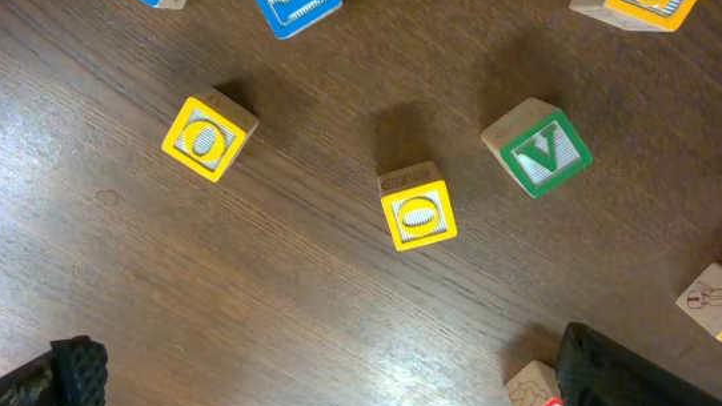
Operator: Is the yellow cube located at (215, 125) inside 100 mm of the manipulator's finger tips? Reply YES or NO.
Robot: NO.
